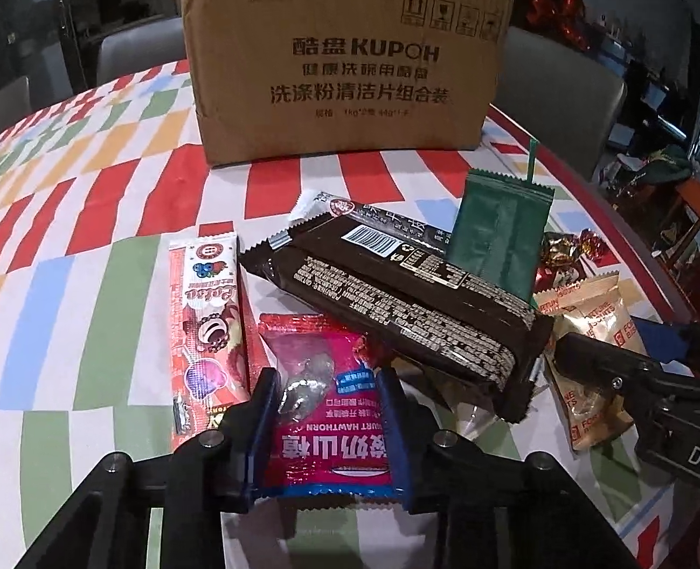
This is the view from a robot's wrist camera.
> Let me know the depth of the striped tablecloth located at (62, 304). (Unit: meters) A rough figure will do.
It's 0.14 meters away.
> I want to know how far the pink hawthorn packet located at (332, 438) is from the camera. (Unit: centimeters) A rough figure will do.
About 9 centimeters.
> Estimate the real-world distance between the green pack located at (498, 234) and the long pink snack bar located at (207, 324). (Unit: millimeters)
They're about 146 millimeters apart.
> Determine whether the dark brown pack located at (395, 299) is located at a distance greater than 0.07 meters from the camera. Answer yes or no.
Yes.
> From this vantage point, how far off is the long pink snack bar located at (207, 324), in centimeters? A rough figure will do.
That's 13 centimeters.
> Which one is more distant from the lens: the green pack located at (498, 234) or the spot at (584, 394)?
That's the green pack located at (498, 234).
